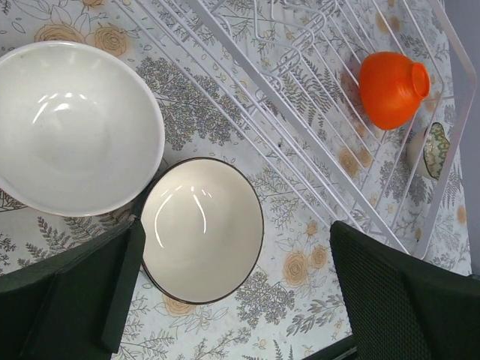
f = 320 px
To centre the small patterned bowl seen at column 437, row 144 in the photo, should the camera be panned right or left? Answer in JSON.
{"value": "right"}
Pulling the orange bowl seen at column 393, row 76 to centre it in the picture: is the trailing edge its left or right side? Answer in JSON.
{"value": "right"}
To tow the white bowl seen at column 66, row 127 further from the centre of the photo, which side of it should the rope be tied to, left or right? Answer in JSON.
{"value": "left"}
